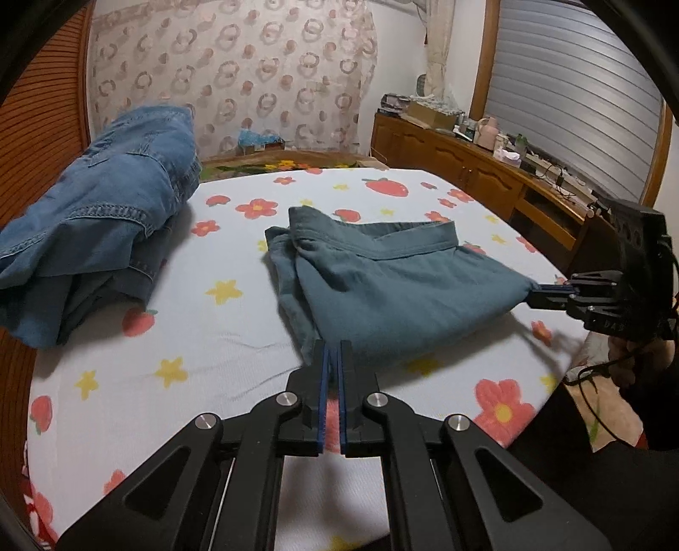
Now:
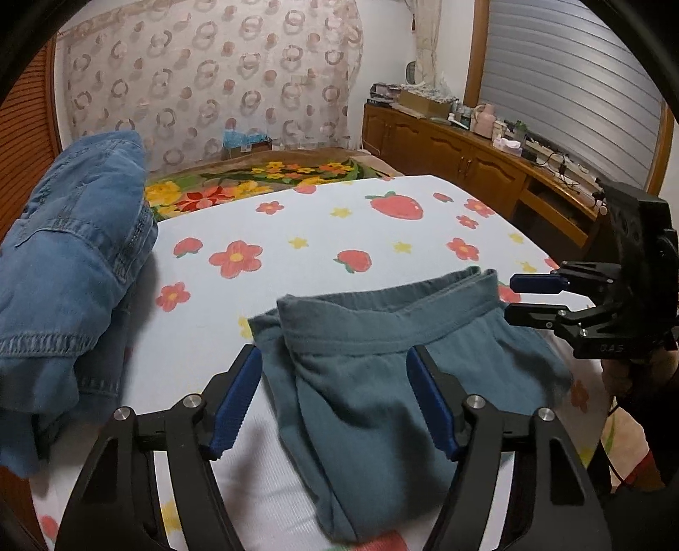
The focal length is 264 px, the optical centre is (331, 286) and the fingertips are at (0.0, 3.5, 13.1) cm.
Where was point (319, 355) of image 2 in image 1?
[313, 240]
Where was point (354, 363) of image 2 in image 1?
[337, 252]
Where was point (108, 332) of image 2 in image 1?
[156, 236]
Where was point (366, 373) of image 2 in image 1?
[346, 259]
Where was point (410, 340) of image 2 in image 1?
[380, 254]
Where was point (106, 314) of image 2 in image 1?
[165, 214]
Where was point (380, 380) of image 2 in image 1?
[356, 266]
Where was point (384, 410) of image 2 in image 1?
[357, 281]
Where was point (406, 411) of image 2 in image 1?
[373, 285]
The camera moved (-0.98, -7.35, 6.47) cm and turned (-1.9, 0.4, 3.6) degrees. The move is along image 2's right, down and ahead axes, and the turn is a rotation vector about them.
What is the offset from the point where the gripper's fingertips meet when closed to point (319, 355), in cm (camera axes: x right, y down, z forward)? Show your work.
In image 1: (313, 240)
Lens distortion: small
With the camera's turn undone = (313, 240) rotated by (1.9, -0.4, -3.6) degrees = (308, 232)
Disparity in y = 232 - 355 = -123 px
Pixels from centre = 232 - 286 = -54 px
Depth = (focal length · move down - pixels from centre · move ahead) / disparity = (264 · (-7.35) - (-54) · 6.47) / (-123) = (-1940.4 - (-349.38)) / (-123) = -1591.02 / (-123) = 12.9 cm
Right of the camera = (x - centre x) · depth / focal length = (319 - 331) · 12.9 / 264 = -0.6 cm
Down from the camera = (y - centre y) · depth / focal length = (355 - 286) · 12.9 / 264 = 3.4 cm
Offset = (right, down, depth) - fingertips = (-0.6, 3.4, 12.9) - (0.0, 3.5, 13.1) = (-0.6, -0.1, -0.2) cm
If I closed now, would that point be between the fingertips? yes
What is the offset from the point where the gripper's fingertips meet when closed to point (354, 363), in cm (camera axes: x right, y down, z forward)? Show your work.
In image 1: (337, 252)
Lens distortion: small
With the camera's turn undone = (337, 252) rotated by (1.9, -0.4, -3.6) degrees = (333, 243)
Disparity in y = 243 - 363 = -120 px
Pixels from centre = 243 - 286 = -43 px
Depth = (focal length · move down - pixels from centre · move ahead) / disparity = (264 · (-7.35) - (-43) · 6.47) / (-120) = (-1940.4 - (-278.21)) / (-120) = -1662.19 / (-120) = 13.9 cm
Right of the camera ≈ 1.2 cm
Down from the camera ≈ 4.2 cm
Offset = (right, down, depth) - fingertips = (1.2, 4.2, 13.9) - (0.0, 3.5, 13.1) = (1.2, 0.7, 0.8) cm
If I closed now, would that point be between the fingertips? maybe
